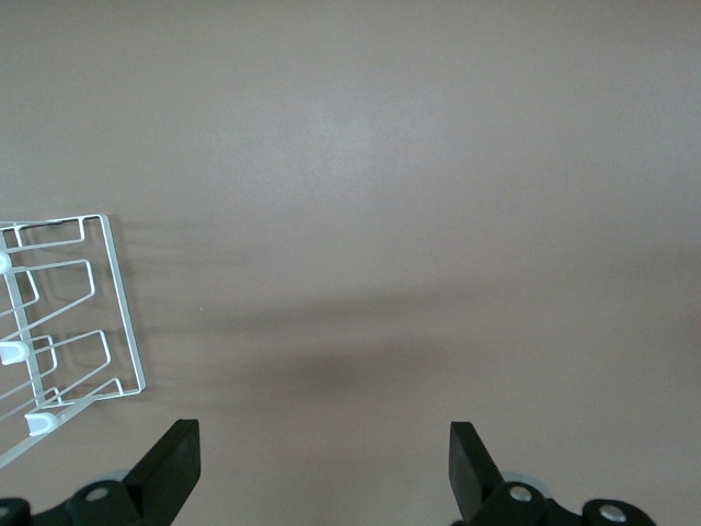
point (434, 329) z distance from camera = 53 centimetres.
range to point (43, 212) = 51 centimetres.
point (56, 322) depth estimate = 53 centimetres.
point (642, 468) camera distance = 56 centimetres.
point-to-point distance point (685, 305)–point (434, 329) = 32 centimetres.
